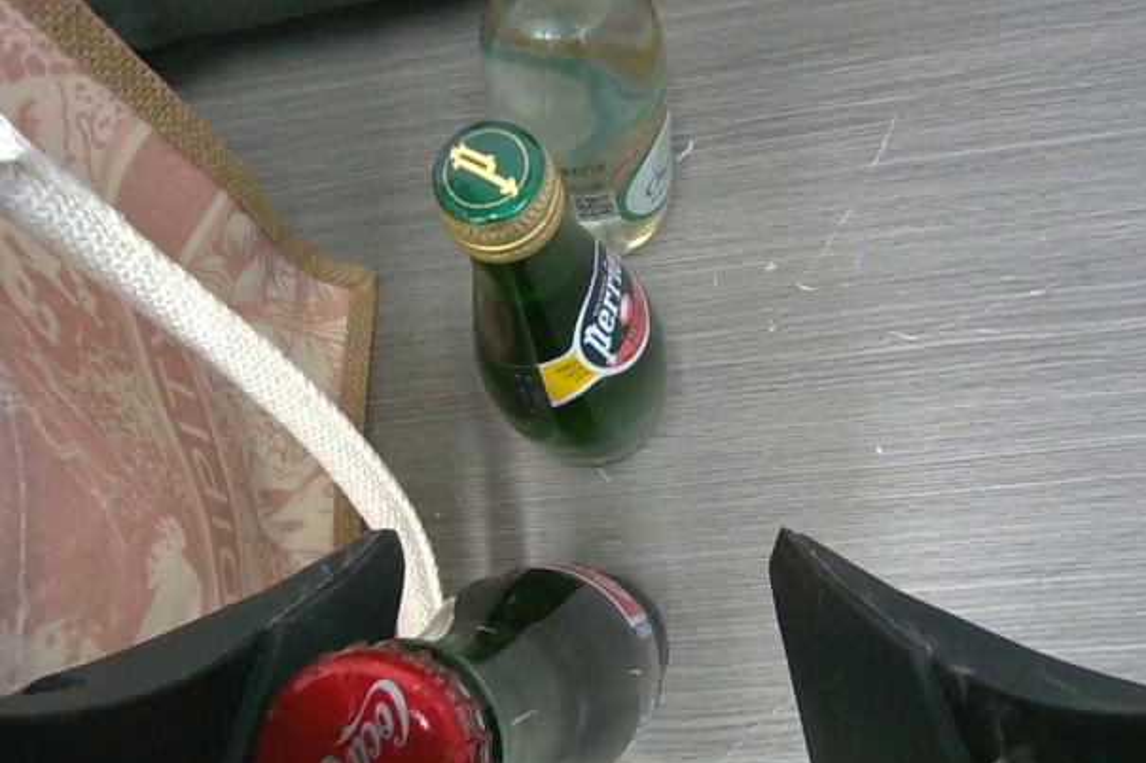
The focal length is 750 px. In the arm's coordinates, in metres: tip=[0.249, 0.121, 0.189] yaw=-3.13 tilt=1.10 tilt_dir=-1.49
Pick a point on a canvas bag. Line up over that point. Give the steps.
Canvas bag: at (144, 415)
Going straight down, the gripper lands at: (650, 593)
Error right in the image ≈ -0.117 m
Error up in the image ≈ 0.037 m
Image right, in the arm's axes = (cos(yaw), sin(yaw)) = (cos(-3.13), sin(-3.13)) = (-1.000, -0.012)
Image up, in the arm's axes = (-sin(yaw), cos(yaw)) = (0.012, -1.000)
Move = error right × image right + error up × image up = -0.117 × (-1.000, -0.012) + 0.037 × (0.012, -1.000) = (0.117, -0.036) m
Goal = tip + move = (0.249, 0.121) + (0.117, -0.036) = (0.366, 0.085) m
Length of the move = √(0.117² + (-0.036)²) = 0.122 m
Lined up to begin with (within 0.02 m)? 0.122 ≥ 0.02, so no
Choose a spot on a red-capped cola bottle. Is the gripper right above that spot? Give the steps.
Red-capped cola bottle: at (398, 741)
Going straight down, the gripper lands at: (650, 593)
Error right in the image ≈ -0.011 m
Error up in the image ≈ -0.028 m
Image right, in the arm's axes = (cos(yaw), sin(yaw)) = (cos(-3.13), sin(-3.13)) = (-1.000, -0.012)
Image up, in the arm's axes = (-sin(yaw), cos(yaw)) = (0.012, -1.000)
Move = error right × image right + error up × image up = -0.011 × (-1.000, -0.012) + (-0.028) × (0.012, -1.000) = (0.011, 0.028) m
Goal = tip + move = (0.249, 0.121) + (0.011, 0.028) = (0.260, 0.149) m
Length of the move = √(0.011² + 0.028²) = 0.030 m
Lined up (within 0.02 m)? 0.030 ≥ 0.02, so no
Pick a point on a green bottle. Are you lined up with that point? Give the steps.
Green bottle: at (571, 343)
Going straight down, the gripper lands at: (650, 593)
Error right in the image ≈ -0.011 m
Error up in the image ≈ 0.064 m
Image right, in the arm's axes = (cos(yaw), sin(yaw)) = (cos(-3.13), sin(-3.13)) = (-1.000, -0.012)
Image up, in the arm's axes = (-sin(yaw), cos(yaw)) = (0.012, -1.000)
Move = error right × image right + error up × image up = -0.011 × (-1.000, -0.012) + 0.064 × (0.012, -1.000) = (0.012, -0.064) m
Goal = tip + move = (0.249, 0.121) + (0.012, -0.064) = (0.261, 0.057) m
Length of the move = √(0.012² + (-0.064)²) = 0.065 m
Lined up (within 0.02 m)? 0.065 ≥ 0.02, so no
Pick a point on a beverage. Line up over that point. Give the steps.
Beverage: at (574, 65)
Going straight down, the gripper lands at: (650, 593)
Error right in the image ≈ -0.011 m
Error up in the image ≈ 0.157 m
Image right, in the arm's axes = (cos(yaw), sin(yaw)) = (cos(-3.13), sin(-3.13)) = (-1.000, -0.012)
Image up, in the arm's axes = (-sin(yaw), cos(yaw)) = (0.012, -1.000)
Move = error right × image right + error up × image up = -0.011 × (-1.000, -0.012) + 0.157 × (0.012, -1.000) = (0.013, -0.157) m
Goal = tip + move = (0.249, 0.121) + (0.013, -0.157) = (0.262, -0.036) m
Length of the move = √(0.013² + (-0.157)²) = 0.158 m
Lined up to begin with (within 0.02 m)? 0.158 ≥ 0.02, so no
